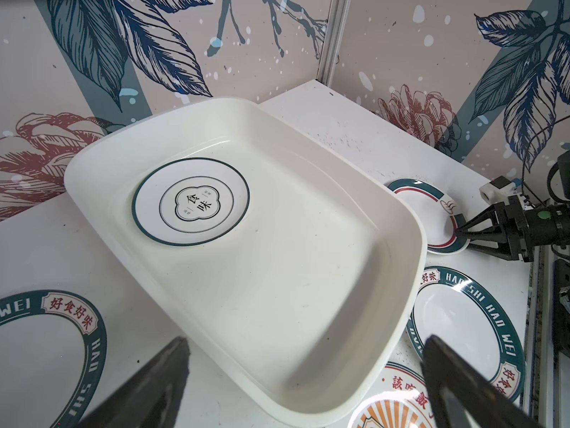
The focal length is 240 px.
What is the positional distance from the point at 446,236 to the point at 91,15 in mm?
669

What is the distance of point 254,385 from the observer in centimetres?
21.6

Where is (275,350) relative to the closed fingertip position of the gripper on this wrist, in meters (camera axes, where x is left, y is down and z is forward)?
(0.018, 0.113, 0.218)

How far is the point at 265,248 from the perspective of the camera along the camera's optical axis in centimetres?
39.5

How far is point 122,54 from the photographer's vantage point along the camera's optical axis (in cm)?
39.7

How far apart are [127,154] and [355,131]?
1.684ft

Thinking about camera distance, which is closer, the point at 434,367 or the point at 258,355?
the point at 434,367

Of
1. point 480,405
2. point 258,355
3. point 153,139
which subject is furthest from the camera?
point 153,139

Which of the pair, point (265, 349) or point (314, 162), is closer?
point (265, 349)

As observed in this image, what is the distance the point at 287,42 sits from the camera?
0.635 meters

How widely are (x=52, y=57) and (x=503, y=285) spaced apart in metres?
0.775

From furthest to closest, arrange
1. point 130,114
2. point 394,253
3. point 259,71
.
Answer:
1. point 259,71
2. point 130,114
3. point 394,253

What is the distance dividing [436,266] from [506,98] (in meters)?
0.450

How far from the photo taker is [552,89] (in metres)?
0.463

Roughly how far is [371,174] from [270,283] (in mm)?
335

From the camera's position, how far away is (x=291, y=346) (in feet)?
1.039

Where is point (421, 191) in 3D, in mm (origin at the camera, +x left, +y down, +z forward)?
(-312, -48, 523)

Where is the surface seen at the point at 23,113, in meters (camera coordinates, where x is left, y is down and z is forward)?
(0.352, -0.127, 0.354)

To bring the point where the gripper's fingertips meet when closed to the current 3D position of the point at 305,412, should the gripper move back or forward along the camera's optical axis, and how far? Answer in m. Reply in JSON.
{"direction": "forward", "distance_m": 0.120}

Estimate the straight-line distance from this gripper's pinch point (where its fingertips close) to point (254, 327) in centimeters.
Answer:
25.3

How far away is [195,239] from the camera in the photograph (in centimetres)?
38.8

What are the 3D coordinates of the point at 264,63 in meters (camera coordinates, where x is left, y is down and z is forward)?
(0.051, -0.361, 0.616)

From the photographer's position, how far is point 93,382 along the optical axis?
0.895 feet

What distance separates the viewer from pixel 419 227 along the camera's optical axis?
1.125 feet

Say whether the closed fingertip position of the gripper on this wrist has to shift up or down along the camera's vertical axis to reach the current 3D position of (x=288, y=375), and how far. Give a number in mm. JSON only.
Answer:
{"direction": "down", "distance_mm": 135}

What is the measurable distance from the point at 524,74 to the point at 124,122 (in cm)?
82.3

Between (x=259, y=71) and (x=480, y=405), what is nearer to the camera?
(x=480, y=405)
